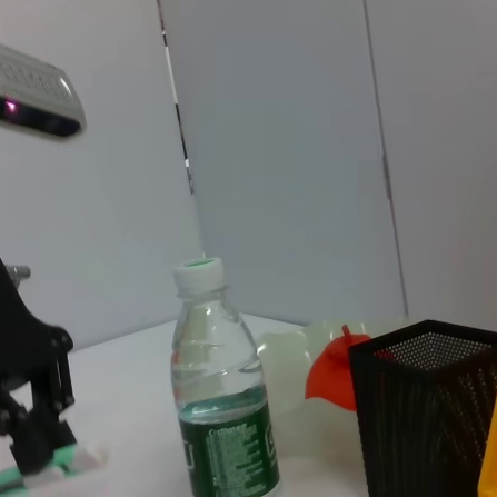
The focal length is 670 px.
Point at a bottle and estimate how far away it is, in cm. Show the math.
Pixel: (220, 403)
Edges: (173, 388), (263, 373)
Size in pixels = sqrt((263 - 173)**2 + (388 - 373)**2) = 91 px
Actual size ~ 5.8 cm
Distance = focal length * actual size / size in pixels = 670 * 5.8 / 91 = 42.7 cm
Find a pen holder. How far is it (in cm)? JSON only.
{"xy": [424, 409], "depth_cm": 37.3}
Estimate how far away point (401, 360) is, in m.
0.447
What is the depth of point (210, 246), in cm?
104.0
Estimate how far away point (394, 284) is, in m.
0.730
